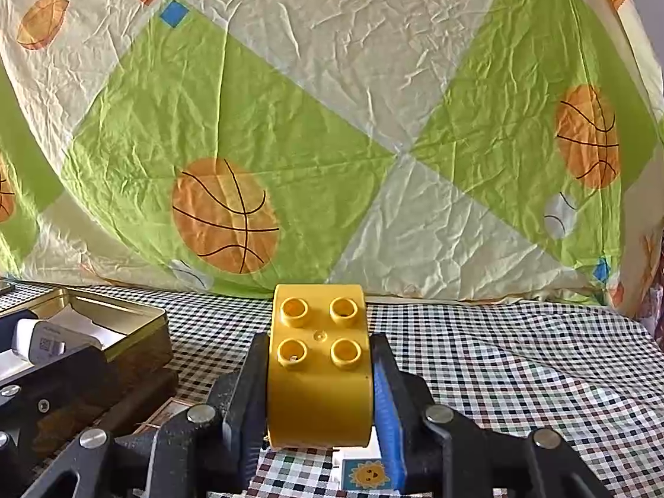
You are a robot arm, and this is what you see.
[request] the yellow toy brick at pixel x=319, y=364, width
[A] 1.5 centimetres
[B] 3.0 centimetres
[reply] B
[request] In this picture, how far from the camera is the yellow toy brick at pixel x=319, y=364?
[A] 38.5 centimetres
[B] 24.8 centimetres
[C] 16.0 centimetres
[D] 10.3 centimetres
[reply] D
